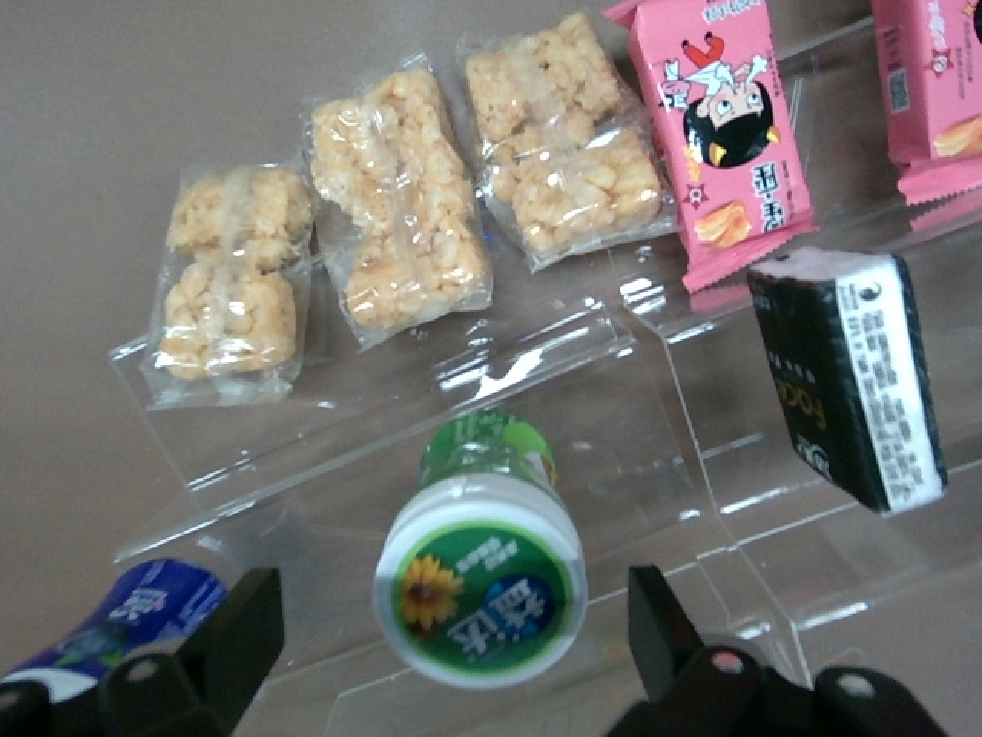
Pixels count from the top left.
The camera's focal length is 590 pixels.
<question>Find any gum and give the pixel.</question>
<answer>479,561</answer>
